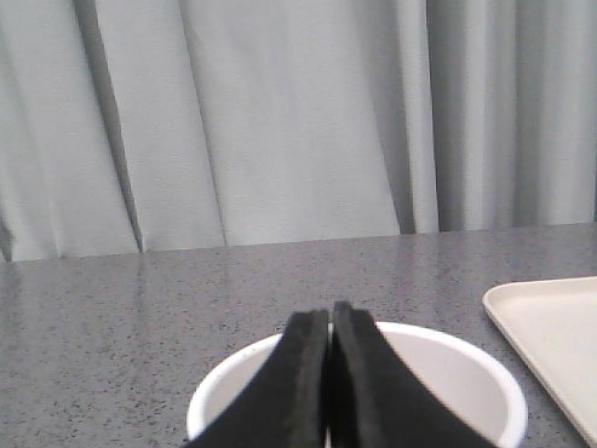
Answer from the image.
Would you say the point at (279, 67) or the point at (564, 320) is farther from the camera?
A) the point at (564, 320)
B) the point at (279, 67)
Answer: B)
Need depth of the point at (207, 148) from the camera.
A) 635 mm
B) 2423 mm
C) 1240 mm
D) 325 mm
Answer: A)
Which one is farther, camera-wise: the point at (437, 52) or the point at (567, 405)?
A) the point at (567, 405)
B) the point at (437, 52)
Answer: B)
Report the point-to-point distance between the point at (437, 52) and the point at (207, 148).
A) 483 mm
B) 874 mm
C) 147 mm
D) 267 mm
Answer: D)
Estimate the distance that separates the point at (294, 97) and the point at (567, 405).
A) 416 mm
B) 1257 mm
C) 2186 mm
D) 723 mm
Answer: A)
Camera distance of the point at (294, 97)?
A) 614 mm
B) 397 mm
Answer: A)
